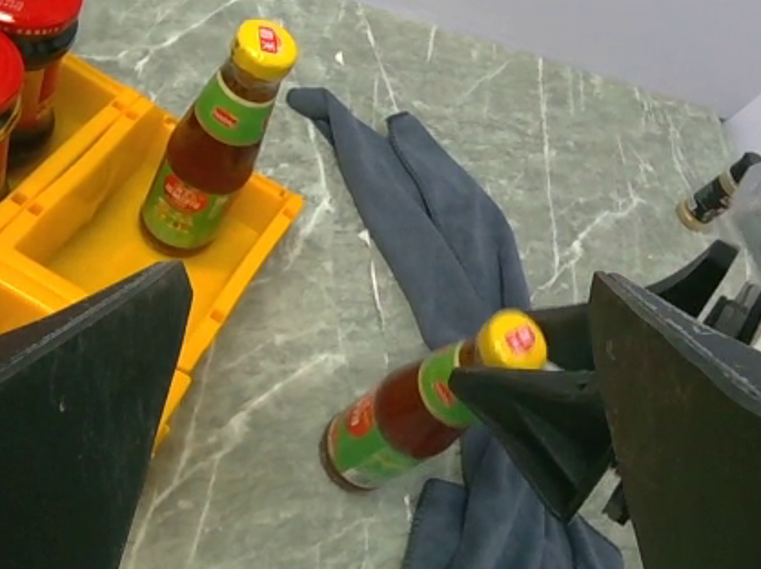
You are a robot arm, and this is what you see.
(1) What forward distance along the approach axis separates the fingertips from the yellow-capped sauce bottle @ [213, 144]?
A) 19.3 centimetres
B) 187.4 centimetres
C) 87.8 centimetres
D) 41.1 centimetres
Solution: A) 19.3 centimetres
(2) How much more forward travel do the fingers need to be level with the grey-blue cloth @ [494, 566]?
A) 4.4 centimetres
B) 1.5 centimetres
C) 0.9 centimetres
D) 2.6 centimetres
Solution: D) 2.6 centimetres
(3) State whether the yellow tray @ [77, 239] appears left or right of the gripper.
A) right
B) left
Solution: B) left
(4) What side-to-side motion aligns the claw with the yellow-capped sauce bottle @ [213, 144]?
A) 10.9 centimetres to the right
B) 10.9 centimetres to the left
Solution: B) 10.9 centimetres to the left
(5) If we only count the gripper's forward direction, how far is the yellow tray @ [77, 239] from the fingertips?
A) 37.7 centimetres
B) 4.4 centimetres
C) 9.0 centimetres
D) 18.5 centimetres
Solution: D) 18.5 centimetres
(6) How far is the grey-blue cloth displaced sideways from the gripper fingers?
A) 5.5 centimetres to the right
B) 5.5 centimetres to the left
Solution: A) 5.5 centimetres to the right
